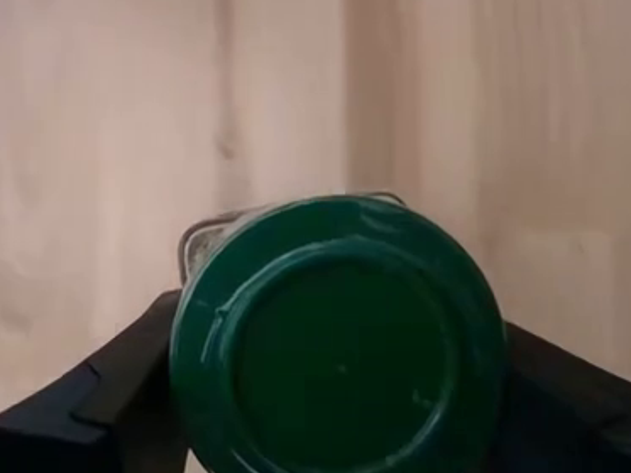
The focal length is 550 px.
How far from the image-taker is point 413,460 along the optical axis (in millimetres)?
74

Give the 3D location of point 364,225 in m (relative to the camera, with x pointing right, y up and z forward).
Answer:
(0.006, 0.001, 0.074)

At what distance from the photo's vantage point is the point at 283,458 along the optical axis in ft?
0.242

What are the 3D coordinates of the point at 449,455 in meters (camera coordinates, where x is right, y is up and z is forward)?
(0.017, -0.029, 0.075)

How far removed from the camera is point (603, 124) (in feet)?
0.689

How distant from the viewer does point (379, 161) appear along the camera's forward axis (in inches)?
8.05

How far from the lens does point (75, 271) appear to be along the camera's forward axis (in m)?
0.196

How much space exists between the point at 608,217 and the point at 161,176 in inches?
6.41

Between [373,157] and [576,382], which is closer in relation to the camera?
[576,382]

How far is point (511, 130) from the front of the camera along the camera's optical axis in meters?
0.208

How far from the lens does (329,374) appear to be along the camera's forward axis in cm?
7.3

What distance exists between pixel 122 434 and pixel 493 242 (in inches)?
6.72

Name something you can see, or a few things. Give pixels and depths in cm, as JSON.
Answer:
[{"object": "dark green lid", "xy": [335, 360], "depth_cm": 7.3}]

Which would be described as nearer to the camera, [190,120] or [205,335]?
[205,335]

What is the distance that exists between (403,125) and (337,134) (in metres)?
0.024

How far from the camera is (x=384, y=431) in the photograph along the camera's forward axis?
2.92 inches
